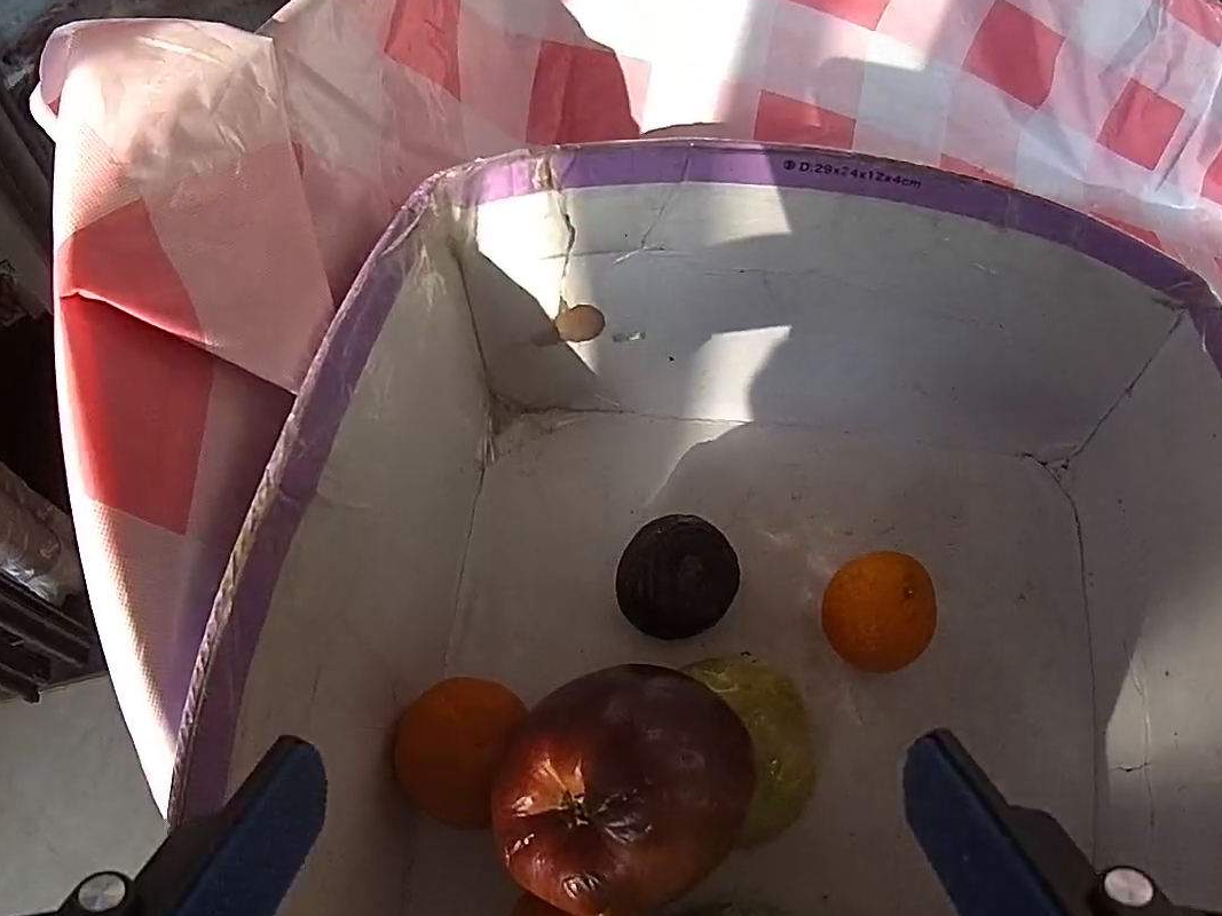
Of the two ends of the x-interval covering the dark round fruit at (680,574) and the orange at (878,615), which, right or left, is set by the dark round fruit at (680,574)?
left
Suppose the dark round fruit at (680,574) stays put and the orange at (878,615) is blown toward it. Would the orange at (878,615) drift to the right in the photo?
no
